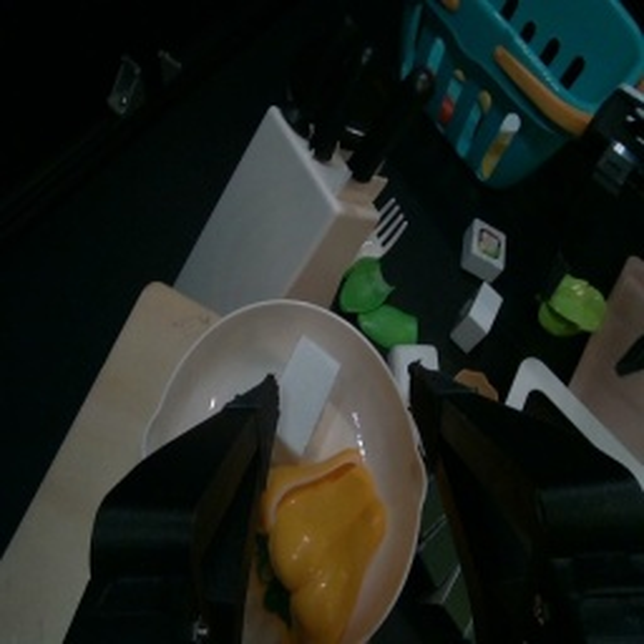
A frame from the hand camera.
- Distance from pixel column 547, row 539 to pixel column 559, row 499 in m?
- 0.006 m.
- In three-dimensional space, how far apart are pixel column 96, row 564 and pixel column 167, row 594 in m?
- 0.013 m.
- Distance of pixel column 167, row 579 from camera < 0.03 m?
[a] Yes [b] No
- [b]
- Pixel column 569, row 544 and pixel column 620, row 511: distance in m?
- 0.010 m.
- Guess how far pixel column 559, row 499 is from the lens.
[a] 0.102 m [b] 0.071 m
- [b]
- Give me the depth of pixel column 547, row 539.
[a] 0.036 m [b] 0.070 m
- [b]
- If I'm looking through this camera, how far away is pixel column 96, row 564?
[a] 0.138 m [b] 0.550 m [c] 0.276 m [d] 0.069 m
- [d]
